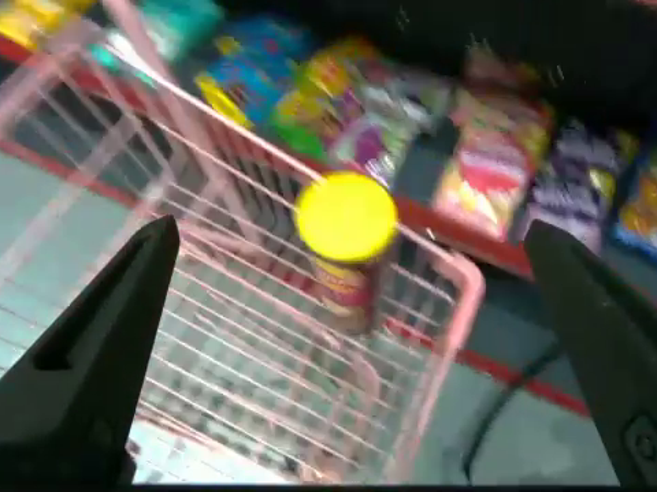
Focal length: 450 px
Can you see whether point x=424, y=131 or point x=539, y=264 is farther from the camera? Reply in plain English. Out of point x=424, y=131 and point x=539, y=264, the one further from the camera is point x=424, y=131.
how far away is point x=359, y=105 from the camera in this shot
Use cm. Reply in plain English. Point x=359, y=105 appears at a camera distance of 70.6 centimetres.
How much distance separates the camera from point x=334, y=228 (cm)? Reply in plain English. From where the picture was taken, point x=334, y=228 is about 29.9 centimetres away.
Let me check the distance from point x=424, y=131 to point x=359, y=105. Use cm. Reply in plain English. The segment joining point x=424, y=131 and point x=359, y=105 has a length of 11.1 centimetres.
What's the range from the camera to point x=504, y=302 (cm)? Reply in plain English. Measured from the camera, point x=504, y=302 is 102.4 centimetres away.
